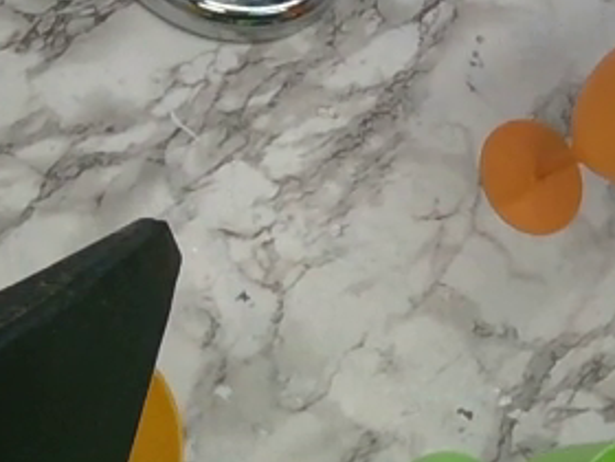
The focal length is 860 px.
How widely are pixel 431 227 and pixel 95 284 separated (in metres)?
0.39

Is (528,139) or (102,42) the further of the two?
(528,139)

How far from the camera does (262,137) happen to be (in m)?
0.48

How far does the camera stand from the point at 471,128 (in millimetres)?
522

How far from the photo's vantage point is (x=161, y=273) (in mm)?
152

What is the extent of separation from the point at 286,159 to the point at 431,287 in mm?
108

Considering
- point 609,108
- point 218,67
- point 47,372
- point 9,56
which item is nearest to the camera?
point 47,372

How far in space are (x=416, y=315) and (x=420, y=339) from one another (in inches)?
0.52

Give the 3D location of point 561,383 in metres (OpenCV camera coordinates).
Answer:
(0.149, 0.090, 0.501)

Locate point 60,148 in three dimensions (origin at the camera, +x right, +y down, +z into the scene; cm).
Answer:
(-11.8, -4.1, 44.4)

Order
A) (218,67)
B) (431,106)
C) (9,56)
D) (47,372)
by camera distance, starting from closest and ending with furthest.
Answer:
(47,372), (9,56), (218,67), (431,106)

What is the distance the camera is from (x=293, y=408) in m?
0.45

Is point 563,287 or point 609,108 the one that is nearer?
point 609,108

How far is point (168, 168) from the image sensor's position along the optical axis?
45.8 centimetres

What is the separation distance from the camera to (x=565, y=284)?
0.52 meters

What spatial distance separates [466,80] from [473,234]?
99 mm

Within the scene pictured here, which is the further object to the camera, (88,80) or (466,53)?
(466,53)

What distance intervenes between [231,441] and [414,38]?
0.25 metres

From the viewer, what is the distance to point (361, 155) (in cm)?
49.4

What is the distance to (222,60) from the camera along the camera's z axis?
0.48 meters

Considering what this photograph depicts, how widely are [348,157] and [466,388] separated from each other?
5.69 inches

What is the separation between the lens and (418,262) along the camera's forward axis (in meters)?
0.49

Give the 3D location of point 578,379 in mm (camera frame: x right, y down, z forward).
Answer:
(161, 89, 506)
